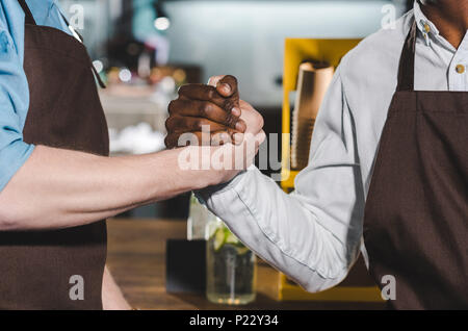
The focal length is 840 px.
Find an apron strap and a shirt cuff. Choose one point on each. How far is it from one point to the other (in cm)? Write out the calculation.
Apron strap: pixel (408, 61), depth ≈ 153.6 cm
Shirt cuff: pixel (221, 187), depth ≈ 145.7 cm
Offset in the image plane ≈ 41.3 cm
Depth offset = 153.6 - 145.7 = 7.9 cm
Total distance = sqrt(offset in the image plane^2 + depth offset^2) = sqrt(41.3^2 + 7.9^2) = 42.0 cm
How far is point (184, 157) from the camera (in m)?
1.34
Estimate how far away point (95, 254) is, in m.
1.42
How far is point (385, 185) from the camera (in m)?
1.45
